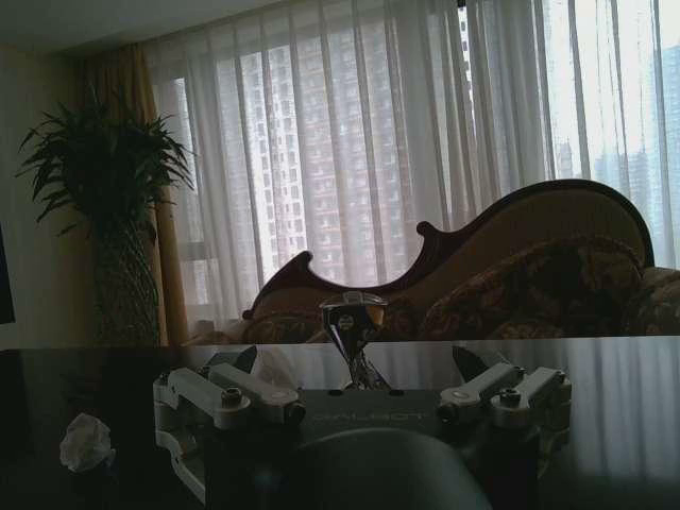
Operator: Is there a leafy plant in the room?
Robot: Yes, there is.
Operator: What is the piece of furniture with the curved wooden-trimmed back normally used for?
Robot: Sitting or lounging on
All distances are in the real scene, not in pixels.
Operator: how far apart the point at (223, 129) and the point at (474, 325)
Robot: 6.5 feet
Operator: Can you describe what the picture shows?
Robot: A robot gripper is over a dark glossy table with crumpled white paper and a shiny dark object on it, in front of a patterned sofa, a leafy plant and a window with sheer curtains and tall buildings outside.
Operator: How far is the point at (205, 199) from the paper ball at (86, 440)?
Robot: 8.3 feet
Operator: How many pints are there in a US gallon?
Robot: There are 8 pints in a US gallon.
Operator: How far would I have to move to get from the point at (385, 270) to the can at (353, 324) in a straight line?
Robot: 6.8 feet
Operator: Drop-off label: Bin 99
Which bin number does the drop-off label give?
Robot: Bin 99
Operator: I need the actual distance from the point at (540, 180) to the point at (282, 22), not the on-screen one.
Robot: 5.6 feet
